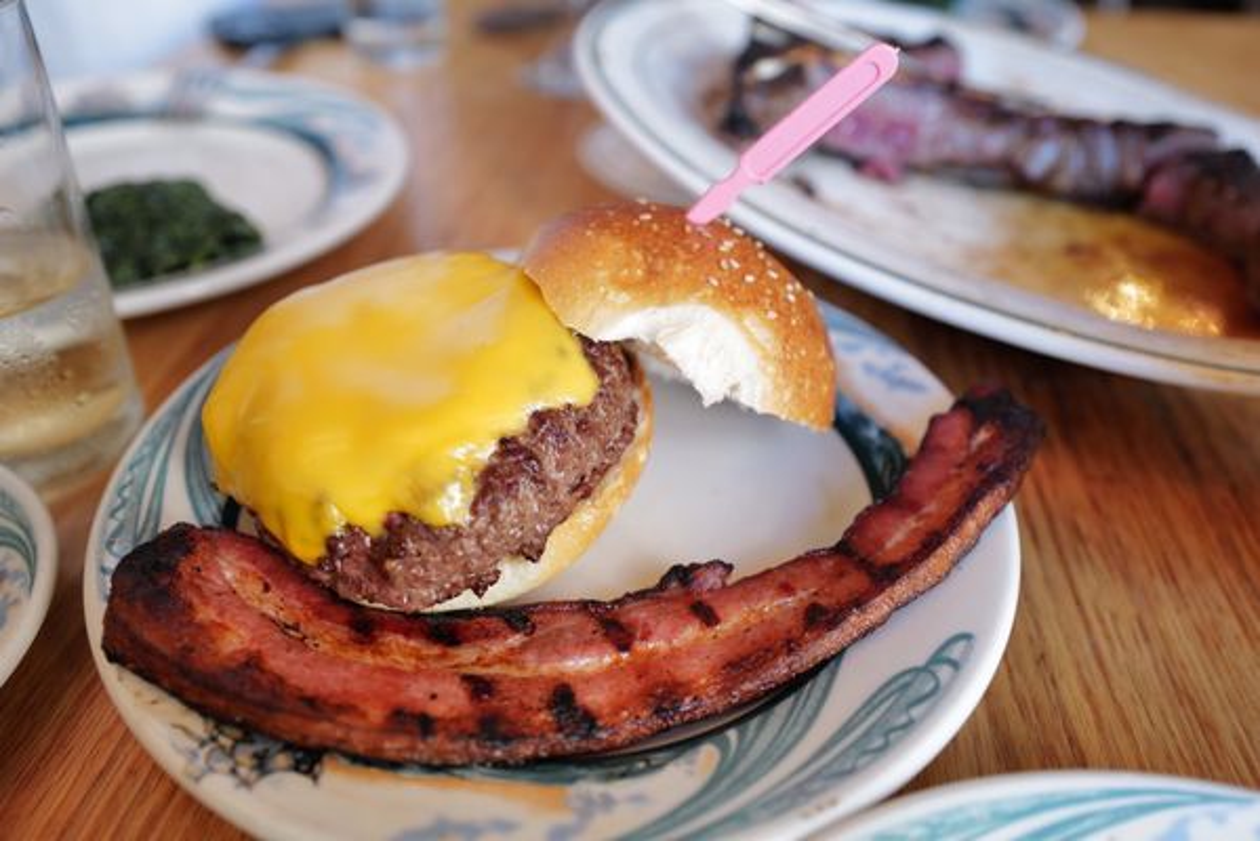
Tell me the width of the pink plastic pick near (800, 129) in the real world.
About 0.4 inches
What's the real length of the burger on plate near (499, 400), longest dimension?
About 6.6 inches
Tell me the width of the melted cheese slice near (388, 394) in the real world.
About 3.8 inches
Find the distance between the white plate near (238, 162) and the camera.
About 24.7 inches
